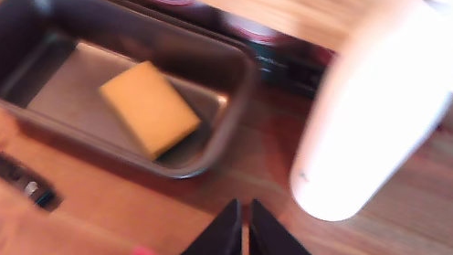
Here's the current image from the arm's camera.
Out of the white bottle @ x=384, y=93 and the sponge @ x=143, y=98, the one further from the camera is the sponge.
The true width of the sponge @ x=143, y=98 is 6 cm.
